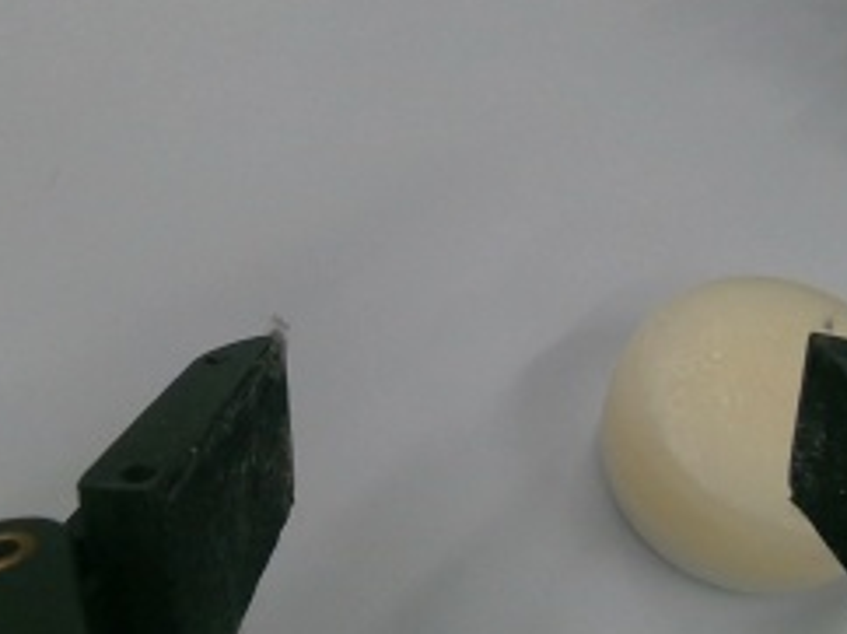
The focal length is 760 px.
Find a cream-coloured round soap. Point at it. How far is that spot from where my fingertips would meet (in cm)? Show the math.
Where the fingertips would meet: at (527, 390), depth ≈ 11.4 cm
Cream-coloured round soap: at (705, 380), depth ≈ 15.3 cm
Forward = object depth - fingertip depth = 15.3 - 11.4 = 3.9 cm
Right of the fingertips ≈ 3.9 cm
Down from the fingertips ≈ 0.1 cm
Straight-line distance = sqrt(forward^2 + right^2 + down^2) = sqrt(3.9^2 + 3.9^2 + 0.1^2) = 5.5 cm
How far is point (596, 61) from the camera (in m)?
0.268
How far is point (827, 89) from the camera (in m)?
0.263
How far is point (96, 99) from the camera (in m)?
0.248
